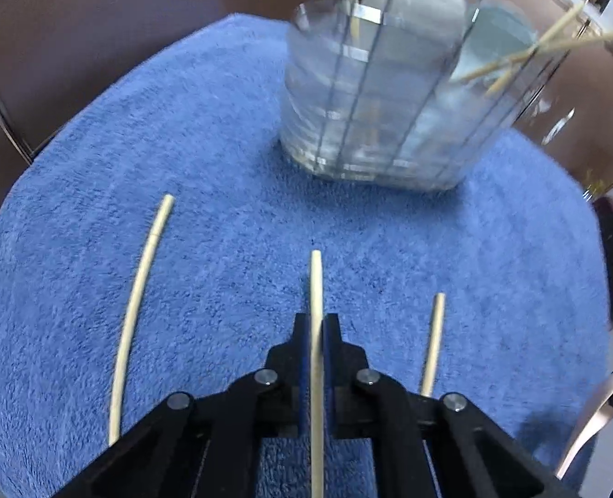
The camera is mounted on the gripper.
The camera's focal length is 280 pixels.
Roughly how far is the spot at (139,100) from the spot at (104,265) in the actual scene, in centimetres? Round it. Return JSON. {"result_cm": 14}
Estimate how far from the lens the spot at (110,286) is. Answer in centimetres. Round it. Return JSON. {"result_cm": 12}
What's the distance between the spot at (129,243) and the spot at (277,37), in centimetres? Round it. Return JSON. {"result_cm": 26}
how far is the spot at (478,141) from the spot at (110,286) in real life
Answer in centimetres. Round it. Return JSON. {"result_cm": 23}
